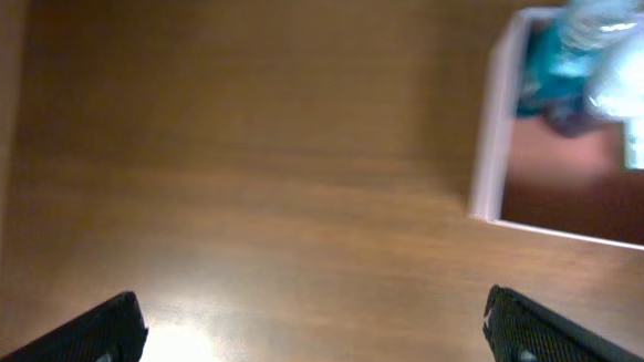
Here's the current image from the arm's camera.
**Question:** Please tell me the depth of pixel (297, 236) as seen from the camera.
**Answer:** The range from the camera to pixel (297, 236) is 451 mm.

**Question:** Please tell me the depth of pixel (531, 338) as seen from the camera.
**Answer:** The range from the camera to pixel (531, 338) is 76 mm.

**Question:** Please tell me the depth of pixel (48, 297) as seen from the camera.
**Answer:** The range from the camera to pixel (48, 297) is 539 mm.

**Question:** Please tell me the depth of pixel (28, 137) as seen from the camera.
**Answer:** The range from the camera to pixel (28, 137) is 562 mm.

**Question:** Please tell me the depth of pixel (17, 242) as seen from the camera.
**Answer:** The range from the camera to pixel (17, 242) is 557 mm.

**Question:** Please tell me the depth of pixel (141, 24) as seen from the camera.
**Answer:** The range from the camera to pixel (141, 24) is 523 mm.

